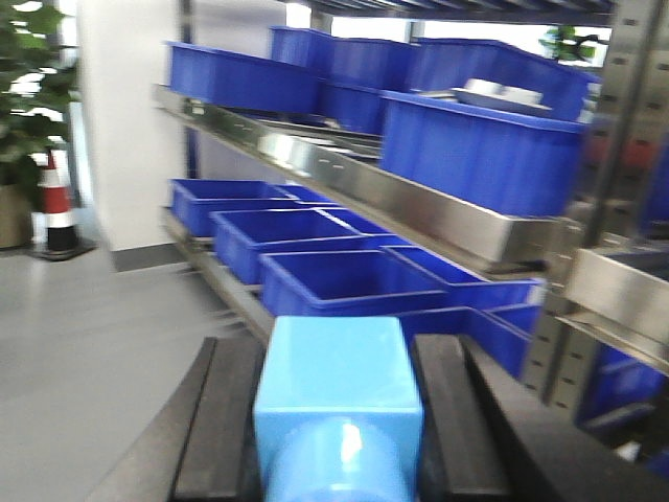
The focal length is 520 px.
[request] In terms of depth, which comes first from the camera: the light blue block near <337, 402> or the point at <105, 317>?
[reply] the light blue block near <337, 402>
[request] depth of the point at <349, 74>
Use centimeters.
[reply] 179.9 centimeters
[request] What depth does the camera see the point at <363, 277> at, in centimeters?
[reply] 172.6 centimeters
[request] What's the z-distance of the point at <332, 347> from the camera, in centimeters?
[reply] 11.0 centimeters
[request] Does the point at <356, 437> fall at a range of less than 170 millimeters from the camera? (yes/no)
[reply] yes
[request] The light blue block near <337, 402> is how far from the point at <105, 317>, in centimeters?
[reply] 235.6 centimeters
